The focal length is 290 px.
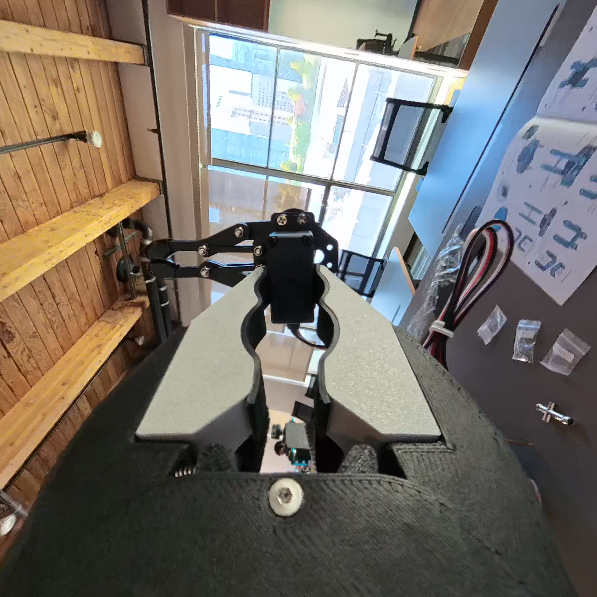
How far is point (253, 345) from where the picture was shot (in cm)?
10.5

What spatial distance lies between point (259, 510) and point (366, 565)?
1.8cm

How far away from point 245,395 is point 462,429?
1.99 inches

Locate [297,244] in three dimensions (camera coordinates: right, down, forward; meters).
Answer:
(0.000, -0.023, 0.125)

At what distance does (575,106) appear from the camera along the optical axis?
432 millimetres

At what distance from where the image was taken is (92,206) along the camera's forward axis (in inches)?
103.03

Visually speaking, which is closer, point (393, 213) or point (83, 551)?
point (83, 551)

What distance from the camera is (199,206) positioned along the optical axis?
3.547 meters

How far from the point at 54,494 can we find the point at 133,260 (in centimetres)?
415.1

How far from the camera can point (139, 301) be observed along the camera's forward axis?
349.5cm

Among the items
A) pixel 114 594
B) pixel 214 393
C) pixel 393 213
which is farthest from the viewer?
pixel 393 213

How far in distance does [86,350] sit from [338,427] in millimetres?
3496

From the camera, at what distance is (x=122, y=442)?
62 mm

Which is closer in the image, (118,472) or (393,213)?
(118,472)

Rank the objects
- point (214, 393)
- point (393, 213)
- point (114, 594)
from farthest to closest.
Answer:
point (393, 213)
point (214, 393)
point (114, 594)

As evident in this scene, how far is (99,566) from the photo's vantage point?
0.140 feet

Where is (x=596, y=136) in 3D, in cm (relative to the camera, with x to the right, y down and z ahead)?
(39.3, -21.3, 38.6)

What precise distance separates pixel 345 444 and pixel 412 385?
2.3 cm

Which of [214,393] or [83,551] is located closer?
[83,551]

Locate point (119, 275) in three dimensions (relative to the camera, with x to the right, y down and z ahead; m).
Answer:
(-2.089, -0.260, 3.335)

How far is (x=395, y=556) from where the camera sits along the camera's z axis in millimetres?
44

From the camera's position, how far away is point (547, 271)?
1.418ft

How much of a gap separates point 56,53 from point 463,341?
9.032 ft
